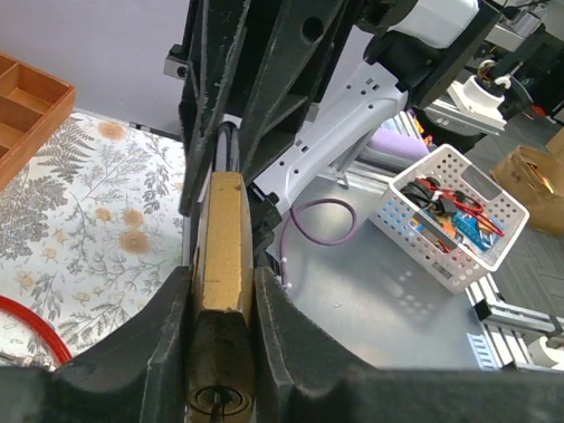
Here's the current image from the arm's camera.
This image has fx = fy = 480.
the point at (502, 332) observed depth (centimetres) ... 82.6
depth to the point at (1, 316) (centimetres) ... 45.8
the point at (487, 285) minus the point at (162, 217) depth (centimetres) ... 23.4
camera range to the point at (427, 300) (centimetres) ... 79.5
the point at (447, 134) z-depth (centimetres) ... 148.5
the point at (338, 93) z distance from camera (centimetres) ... 54.6
